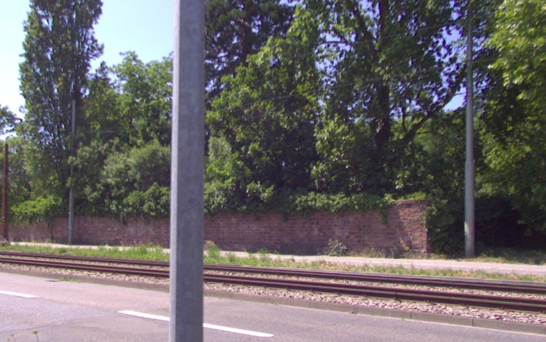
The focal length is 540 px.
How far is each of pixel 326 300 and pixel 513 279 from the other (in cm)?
677

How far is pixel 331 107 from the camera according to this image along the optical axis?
25.4 m

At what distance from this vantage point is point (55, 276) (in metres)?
17.0

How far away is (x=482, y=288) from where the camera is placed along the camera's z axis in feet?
42.5

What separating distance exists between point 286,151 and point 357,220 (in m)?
4.90

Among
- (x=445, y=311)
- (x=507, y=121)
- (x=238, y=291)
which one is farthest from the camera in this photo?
(x=507, y=121)

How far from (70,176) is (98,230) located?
20.1 ft

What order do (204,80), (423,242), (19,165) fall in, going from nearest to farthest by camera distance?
(204,80), (423,242), (19,165)

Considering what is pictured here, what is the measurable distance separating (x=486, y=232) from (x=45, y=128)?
2948 centimetres

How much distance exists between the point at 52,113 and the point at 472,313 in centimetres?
3664

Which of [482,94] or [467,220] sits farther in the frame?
[482,94]

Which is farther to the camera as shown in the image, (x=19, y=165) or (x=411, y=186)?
(x=19, y=165)

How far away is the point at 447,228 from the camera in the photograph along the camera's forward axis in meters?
22.2

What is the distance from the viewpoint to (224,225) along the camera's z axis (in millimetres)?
28873

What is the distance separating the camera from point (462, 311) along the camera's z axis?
1000 centimetres

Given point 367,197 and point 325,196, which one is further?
point 325,196

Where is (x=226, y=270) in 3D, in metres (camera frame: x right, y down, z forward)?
(-1.83, 3.75, 20.66)

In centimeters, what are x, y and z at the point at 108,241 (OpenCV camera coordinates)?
(-1123, 464, 3542)

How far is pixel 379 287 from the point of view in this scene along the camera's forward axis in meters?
14.2

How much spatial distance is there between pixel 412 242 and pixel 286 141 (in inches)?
398

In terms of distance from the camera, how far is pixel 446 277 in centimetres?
1623

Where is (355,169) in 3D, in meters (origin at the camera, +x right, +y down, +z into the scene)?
(3.74, -0.05, 25.22)

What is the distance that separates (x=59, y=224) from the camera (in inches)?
1553
